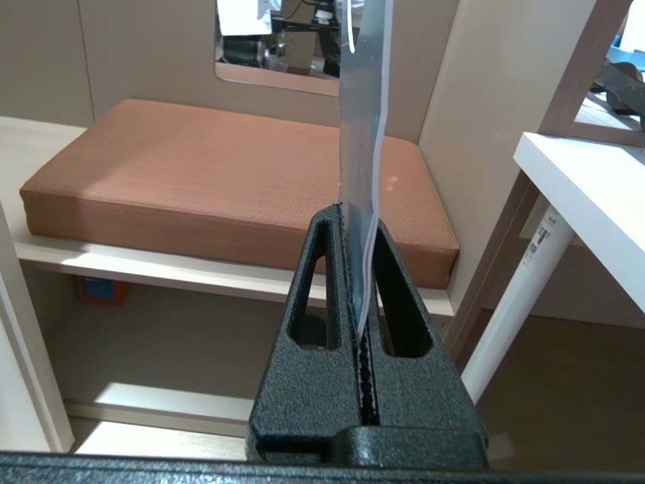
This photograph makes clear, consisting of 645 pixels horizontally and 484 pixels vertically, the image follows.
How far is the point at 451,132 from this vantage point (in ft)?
2.662

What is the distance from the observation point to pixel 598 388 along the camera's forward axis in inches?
46.48

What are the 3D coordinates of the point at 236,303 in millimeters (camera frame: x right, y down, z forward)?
(-216, 154, 1070)

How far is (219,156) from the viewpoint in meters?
0.784

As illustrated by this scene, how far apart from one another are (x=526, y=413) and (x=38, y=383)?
106.3 centimetres

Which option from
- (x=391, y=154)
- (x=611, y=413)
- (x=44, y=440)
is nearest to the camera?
(x=44, y=440)

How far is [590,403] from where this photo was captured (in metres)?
1.138

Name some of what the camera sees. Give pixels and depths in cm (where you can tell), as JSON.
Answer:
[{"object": "sign", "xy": [366, 134]}, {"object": "white table", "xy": [624, 222], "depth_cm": 35.8}]

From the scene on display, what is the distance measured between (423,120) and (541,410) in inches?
30.51

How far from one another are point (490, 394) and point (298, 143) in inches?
30.82

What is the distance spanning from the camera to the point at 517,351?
122.3 centimetres

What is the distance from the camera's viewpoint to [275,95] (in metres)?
0.977

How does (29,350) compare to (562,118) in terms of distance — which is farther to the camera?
(29,350)

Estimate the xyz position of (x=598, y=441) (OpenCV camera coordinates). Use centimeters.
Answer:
(66.8, 48.2, 106.1)

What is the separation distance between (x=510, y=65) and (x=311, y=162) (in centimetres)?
37.3

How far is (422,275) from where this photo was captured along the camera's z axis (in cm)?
69.9

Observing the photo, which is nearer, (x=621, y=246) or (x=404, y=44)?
(x=621, y=246)

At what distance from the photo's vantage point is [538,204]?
22.27 inches
